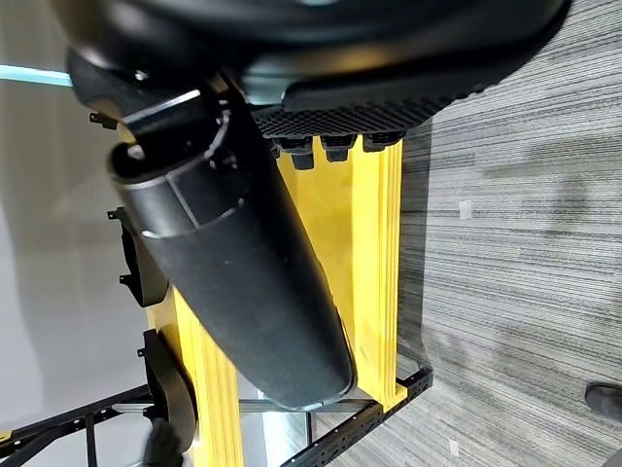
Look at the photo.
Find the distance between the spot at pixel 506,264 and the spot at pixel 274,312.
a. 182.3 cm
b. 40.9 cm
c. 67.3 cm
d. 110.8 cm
c

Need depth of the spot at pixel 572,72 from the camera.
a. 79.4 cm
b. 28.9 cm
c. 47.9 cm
c

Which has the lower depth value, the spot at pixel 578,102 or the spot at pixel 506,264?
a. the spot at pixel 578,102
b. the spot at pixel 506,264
a

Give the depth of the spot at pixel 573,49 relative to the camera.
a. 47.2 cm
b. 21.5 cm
a

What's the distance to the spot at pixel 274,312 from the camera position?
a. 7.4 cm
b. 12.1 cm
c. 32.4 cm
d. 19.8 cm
a

